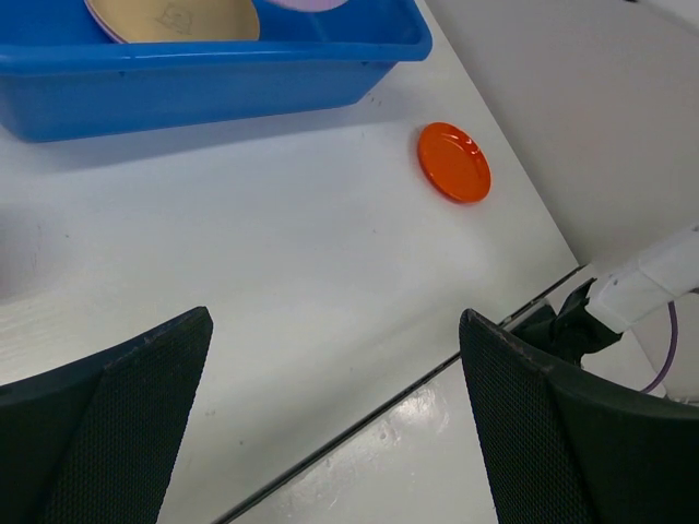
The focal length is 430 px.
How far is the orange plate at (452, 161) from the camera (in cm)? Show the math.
Physical span ≈ 14.6 cm
Edges: (422, 132), (485, 194)
Span in the image = √((485 - 422)² + (194 - 132)²) = 88 px
Distance = focal length × physical span / span in the image = 430 × 14.6 / 88 = 71.3 cm
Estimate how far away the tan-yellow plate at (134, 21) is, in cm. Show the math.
Physical span ≈ 18.8 cm
Edges: (99, 21), (258, 21)
Span in the image = 258 - 99 = 159 px
Distance = focal length × physical span / span in the image = 430 × 18.8 / 159 = 50.8 cm
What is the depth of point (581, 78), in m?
0.727
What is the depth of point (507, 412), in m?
0.102
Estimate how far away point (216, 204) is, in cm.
47.7
